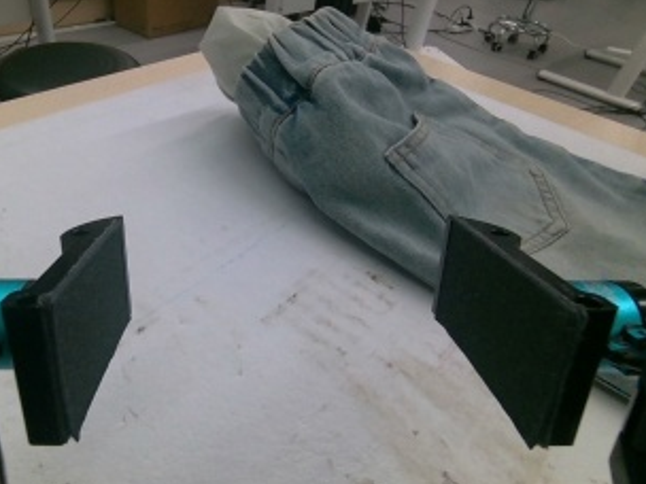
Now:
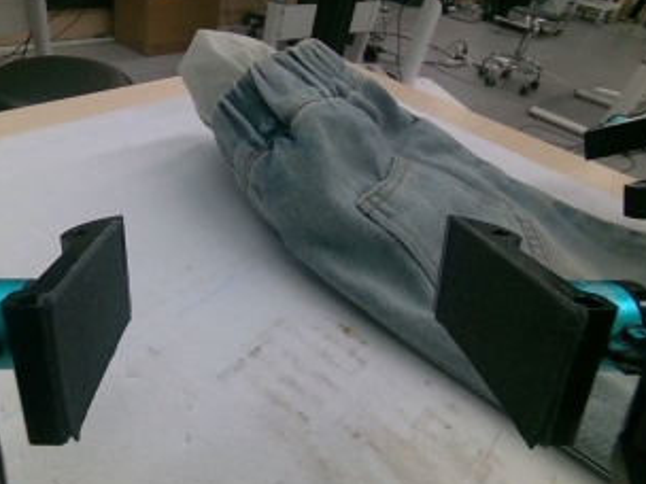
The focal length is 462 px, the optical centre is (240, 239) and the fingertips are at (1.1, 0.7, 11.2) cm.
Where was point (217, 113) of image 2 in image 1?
[241, 84]
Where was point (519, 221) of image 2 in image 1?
[533, 176]
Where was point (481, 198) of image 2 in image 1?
[496, 154]
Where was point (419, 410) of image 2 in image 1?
[445, 343]
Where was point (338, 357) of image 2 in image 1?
[369, 301]
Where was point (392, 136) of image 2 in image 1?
[409, 96]
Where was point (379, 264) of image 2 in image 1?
[402, 215]
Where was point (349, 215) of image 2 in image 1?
[373, 170]
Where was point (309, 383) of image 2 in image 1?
[343, 323]
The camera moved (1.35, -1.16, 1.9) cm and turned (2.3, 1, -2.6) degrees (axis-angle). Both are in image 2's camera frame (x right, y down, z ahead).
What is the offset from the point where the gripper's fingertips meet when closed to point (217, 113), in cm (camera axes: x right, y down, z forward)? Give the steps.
Match in image 1: (241, 84)
Lens distortion: small
With the camera's turn undone = (241, 84) rotated by (-2.3, -1, 2.6) degrees = (240, 104)
Disparity in x = 240 - 217 = 23 px
Pixels from centre = 240 - 240 = 0 px
Depth = (focal length * move right - pixels from centre * move ahead) / disparity = (462 * 1.35 - 0 * 1.9) / 23 = (623.7 - 0) / 23 = 623.7 / 23 = 27.1 cm
Right of the camera = (x - centre x) * depth / focal length = (217 - 240) * 27.1 / 462 = -1.3 cm
Down from the camera = (y - centre y) * depth / focal length = (113 - 239) * 27.1 / 462 = -7.4 cm
From the fingertips = (right, down, depth) - fingertips = (-1.3, -7.4, 27.1) - (1.1, 0.7, 11.2) = (-2.4, -8.1, 15.9) cm
If I closed now, would that point be between the fingertips? no
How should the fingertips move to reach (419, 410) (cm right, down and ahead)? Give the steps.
Match in image 1: (445, 343)
Lens distortion: small
With the camera's turn undone = (445, 343) rotated by (-2.3, -1, 2.6) degrees = (432, 371)
Disparity in y = 371 - 410 = -39 px
Pixels from centre = 371 - 239 = 132 px
Depth = (focal length * move down - pixels from centre * move ahead) / disparity = (462 * (-1.16) - 132 * 1.9) / (-39) = (-535.92 - 250.8) / (-39) = -786.72 / (-39) = 20.2 cm
Right of the camera = (x - centre x) * depth / focal length = (419 - 240) * 20.2 / 462 = 7.8 cm
Down from the camera = (y - centre y) * depth / focal length = (410 - 239) * 20.2 / 462 = 7.5 cm
From the fingertips = (right, down, depth) - fingertips = (7.8, 7.5, 20.2) - (1.1, 0.7, 11.2) = (6.7, 6.8, 9.0) cm
If I closed now, would that point be between the fingertips? no
